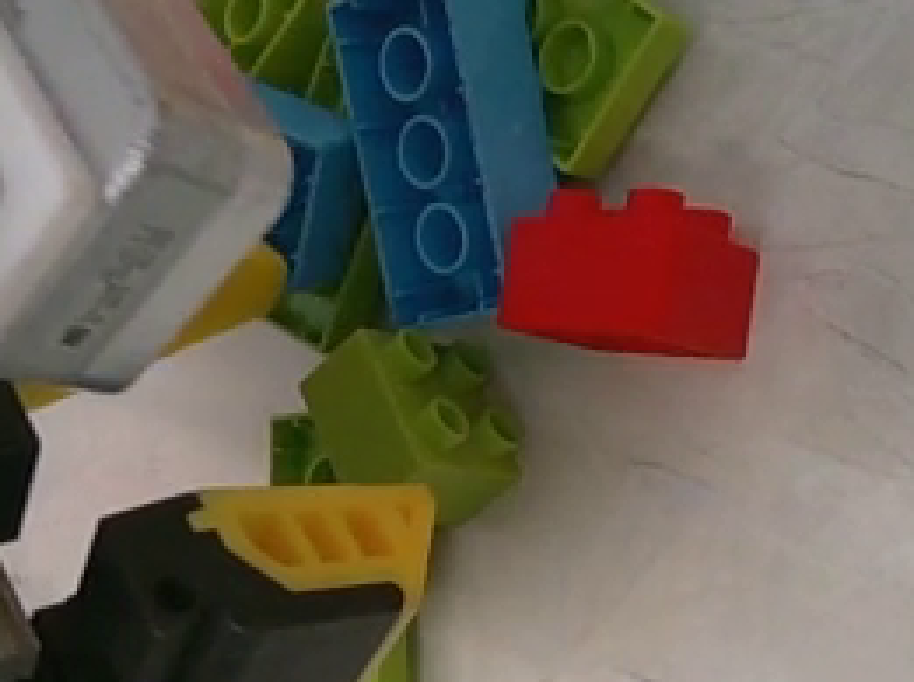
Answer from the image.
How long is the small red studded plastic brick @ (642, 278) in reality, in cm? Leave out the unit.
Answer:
4.2
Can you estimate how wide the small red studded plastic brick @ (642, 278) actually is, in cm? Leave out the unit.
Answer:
2.6
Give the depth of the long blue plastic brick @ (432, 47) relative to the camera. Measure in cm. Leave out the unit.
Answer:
24.4
